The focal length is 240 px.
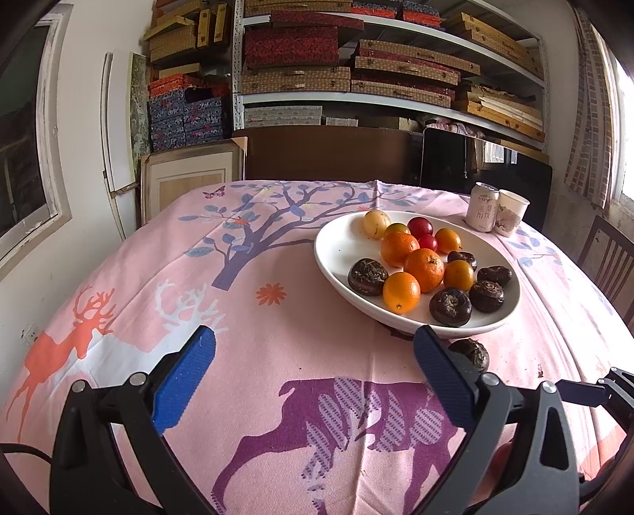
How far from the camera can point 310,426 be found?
0.449 ft

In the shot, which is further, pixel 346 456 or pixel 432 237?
pixel 432 237

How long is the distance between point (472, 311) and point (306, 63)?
1.16 m

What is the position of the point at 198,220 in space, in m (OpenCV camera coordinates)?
(-0.211, -0.074, 0.406)

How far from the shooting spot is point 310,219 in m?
0.42

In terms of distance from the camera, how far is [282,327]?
0.21 m

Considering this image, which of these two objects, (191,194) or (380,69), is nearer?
(191,194)

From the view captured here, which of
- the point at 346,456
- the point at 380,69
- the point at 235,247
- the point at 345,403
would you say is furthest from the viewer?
the point at 380,69

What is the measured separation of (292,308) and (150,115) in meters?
1.58

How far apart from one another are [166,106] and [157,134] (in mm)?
183

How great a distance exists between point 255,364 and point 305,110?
3.966 ft

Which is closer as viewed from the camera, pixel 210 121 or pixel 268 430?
pixel 268 430

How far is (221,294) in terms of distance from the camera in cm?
24.7

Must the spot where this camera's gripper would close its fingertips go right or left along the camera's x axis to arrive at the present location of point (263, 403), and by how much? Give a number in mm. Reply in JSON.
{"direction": "left", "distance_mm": 36}

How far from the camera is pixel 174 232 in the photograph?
36.0cm

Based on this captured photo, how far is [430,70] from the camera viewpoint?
81.9 cm

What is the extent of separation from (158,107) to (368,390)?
1.64 meters

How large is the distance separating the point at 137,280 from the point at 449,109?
1.42 meters

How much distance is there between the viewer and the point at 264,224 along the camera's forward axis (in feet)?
1.29

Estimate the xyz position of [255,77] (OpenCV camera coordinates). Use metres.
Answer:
(-0.281, -0.890, 0.912)

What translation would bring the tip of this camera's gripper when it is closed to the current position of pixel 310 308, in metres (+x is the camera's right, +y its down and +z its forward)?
(-0.003, 0.011, 0.104)

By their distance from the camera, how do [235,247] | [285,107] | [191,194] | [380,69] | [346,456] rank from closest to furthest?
1. [346,456]
2. [235,247]
3. [191,194]
4. [380,69]
5. [285,107]

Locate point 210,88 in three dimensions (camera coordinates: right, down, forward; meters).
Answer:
(-0.627, -1.049, 1.111)

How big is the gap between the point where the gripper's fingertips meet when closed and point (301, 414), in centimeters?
7.3

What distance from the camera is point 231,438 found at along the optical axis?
12.4 centimetres

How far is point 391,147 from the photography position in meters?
1.06

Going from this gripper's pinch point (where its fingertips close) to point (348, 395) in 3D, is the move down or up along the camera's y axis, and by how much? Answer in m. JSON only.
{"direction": "down", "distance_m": 0.063}
